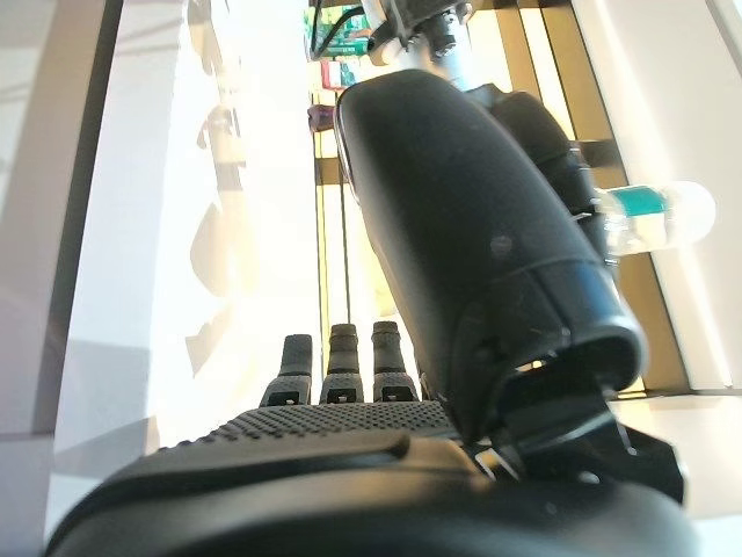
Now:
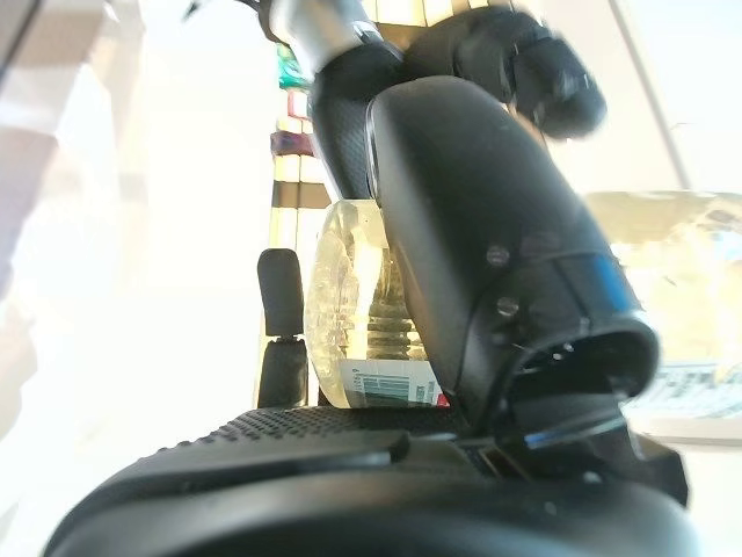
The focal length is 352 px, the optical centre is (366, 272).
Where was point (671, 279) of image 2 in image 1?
out of view
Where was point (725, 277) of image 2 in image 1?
out of view
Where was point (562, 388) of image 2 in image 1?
on the gripper
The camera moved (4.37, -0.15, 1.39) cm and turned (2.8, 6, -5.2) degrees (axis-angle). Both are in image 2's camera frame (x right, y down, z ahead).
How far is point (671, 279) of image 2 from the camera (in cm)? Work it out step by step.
Match in image 1: out of view, so can't triangulate
Depth ≈ 8.5 cm
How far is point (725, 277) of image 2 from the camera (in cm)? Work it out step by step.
Match in image 1: out of view, so can't triangulate
Depth ≈ 8.4 cm
